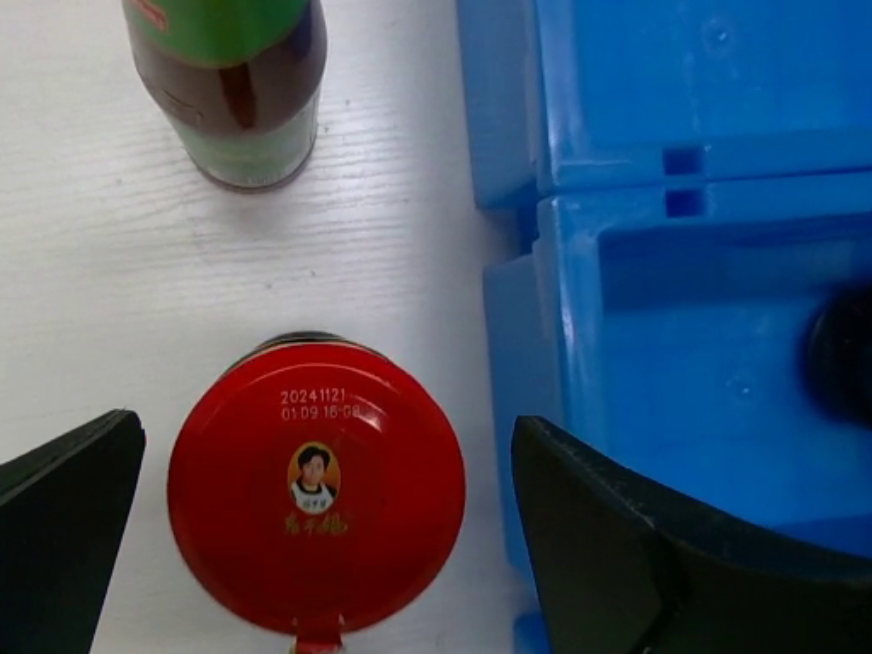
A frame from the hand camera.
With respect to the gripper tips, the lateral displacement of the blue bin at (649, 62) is 13.3 cm to the right.
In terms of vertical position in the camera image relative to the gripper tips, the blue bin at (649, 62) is further up.
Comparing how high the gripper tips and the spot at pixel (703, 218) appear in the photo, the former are lower.
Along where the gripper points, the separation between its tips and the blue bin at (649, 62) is 19.4 cm.
